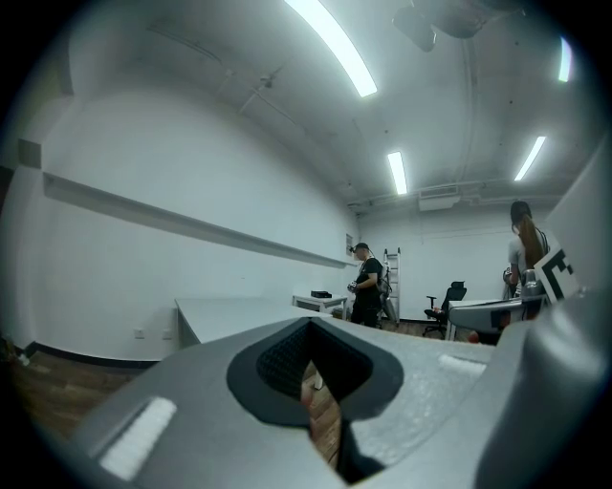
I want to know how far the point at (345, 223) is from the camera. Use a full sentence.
The point at (345, 223) has a depth from the camera of 350.4 cm.

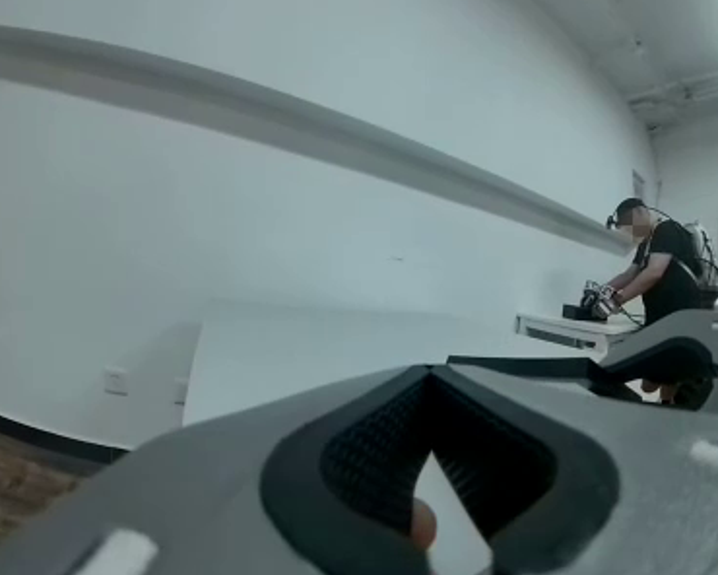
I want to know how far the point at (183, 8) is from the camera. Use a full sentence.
The point at (183, 8) has a depth from the camera of 69.2 cm.

